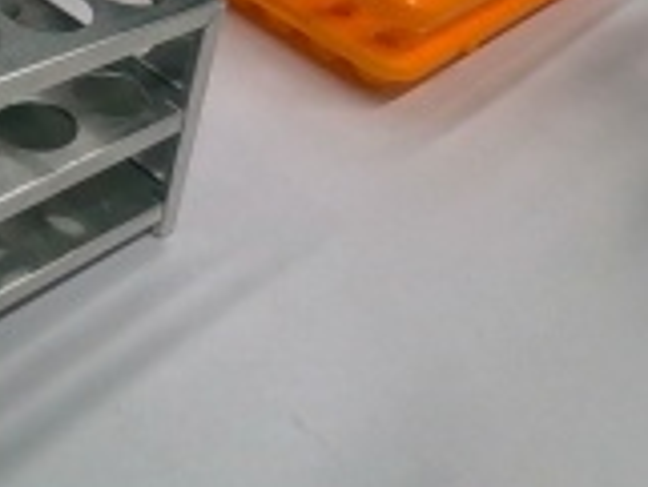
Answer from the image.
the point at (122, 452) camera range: 191 mm.
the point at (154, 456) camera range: 193 mm.
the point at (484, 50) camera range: 378 mm.
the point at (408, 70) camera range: 312 mm.
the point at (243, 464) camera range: 199 mm.
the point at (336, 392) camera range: 221 mm.
